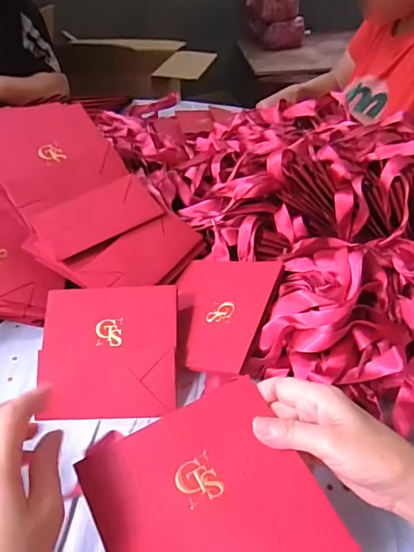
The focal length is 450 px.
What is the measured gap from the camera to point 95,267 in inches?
20.77

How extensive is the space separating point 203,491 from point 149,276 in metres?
0.29

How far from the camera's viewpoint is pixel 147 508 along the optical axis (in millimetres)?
281

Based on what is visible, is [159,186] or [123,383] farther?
[159,186]

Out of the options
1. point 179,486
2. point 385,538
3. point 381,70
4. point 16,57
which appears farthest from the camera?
point 16,57

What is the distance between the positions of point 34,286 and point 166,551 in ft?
1.19

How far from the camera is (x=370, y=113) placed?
94.2 centimetres

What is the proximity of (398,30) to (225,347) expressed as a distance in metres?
0.78

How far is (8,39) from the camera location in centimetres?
124.2

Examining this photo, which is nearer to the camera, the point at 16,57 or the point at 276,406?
the point at 276,406

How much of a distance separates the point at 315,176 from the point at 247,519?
0.39 metres

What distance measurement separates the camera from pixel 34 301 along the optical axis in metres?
0.53

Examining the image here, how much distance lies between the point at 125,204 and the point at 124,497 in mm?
360

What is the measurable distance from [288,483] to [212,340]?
19.6 cm

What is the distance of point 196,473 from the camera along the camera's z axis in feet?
0.96

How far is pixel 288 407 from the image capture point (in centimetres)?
31.8

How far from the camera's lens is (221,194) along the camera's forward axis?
1.939 feet

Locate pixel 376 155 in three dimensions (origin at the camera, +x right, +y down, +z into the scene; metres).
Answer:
(0.208, -0.145, 0.561)

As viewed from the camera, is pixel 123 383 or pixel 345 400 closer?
pixel 345 400

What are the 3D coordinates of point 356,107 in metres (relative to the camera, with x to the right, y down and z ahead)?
(0.311, -0.343, 0.965)

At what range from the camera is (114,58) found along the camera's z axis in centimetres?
171.3

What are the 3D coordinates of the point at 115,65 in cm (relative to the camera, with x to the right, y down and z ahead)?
(-32.7, -74.6, 172.2)

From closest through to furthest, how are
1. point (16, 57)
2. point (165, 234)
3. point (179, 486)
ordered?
point (179, 486)
point (165, 234)
point (16, 57)
